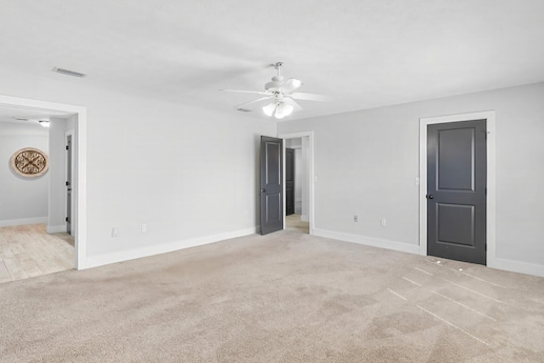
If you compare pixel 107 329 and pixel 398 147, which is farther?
pixel 398 147

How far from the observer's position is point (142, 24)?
2449 mm

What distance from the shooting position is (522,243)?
404 centimetres

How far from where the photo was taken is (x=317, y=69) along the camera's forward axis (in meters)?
3.44

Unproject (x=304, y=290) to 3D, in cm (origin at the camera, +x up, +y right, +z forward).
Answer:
(-119, 36, 348)

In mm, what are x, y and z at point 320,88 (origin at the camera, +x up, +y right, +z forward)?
(1263, 663, 4248)

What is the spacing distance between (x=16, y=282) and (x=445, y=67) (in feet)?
17.8

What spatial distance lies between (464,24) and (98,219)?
15.4 ft

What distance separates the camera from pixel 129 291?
3.51 metres

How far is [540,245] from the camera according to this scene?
391cm

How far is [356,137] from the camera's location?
226 inches

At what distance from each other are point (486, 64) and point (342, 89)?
5.42ft

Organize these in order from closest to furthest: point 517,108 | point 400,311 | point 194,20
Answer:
1. point 194,20
2. point 400,311
3. point 517,108

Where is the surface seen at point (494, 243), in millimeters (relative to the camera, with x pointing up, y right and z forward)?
(-838, 3018, 4244)

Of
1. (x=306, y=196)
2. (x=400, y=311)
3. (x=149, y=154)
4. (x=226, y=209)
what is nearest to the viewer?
(x=400, y=311)

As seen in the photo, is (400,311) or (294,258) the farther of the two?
(294,258)

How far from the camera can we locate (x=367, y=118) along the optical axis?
18.2 ft

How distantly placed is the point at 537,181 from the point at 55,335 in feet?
17.6

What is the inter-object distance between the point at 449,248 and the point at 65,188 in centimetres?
757

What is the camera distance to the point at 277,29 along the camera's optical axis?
249 centimetres

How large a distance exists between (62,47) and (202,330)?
281 centimetres

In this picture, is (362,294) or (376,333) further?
(362,294)

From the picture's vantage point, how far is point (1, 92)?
11.8 feet
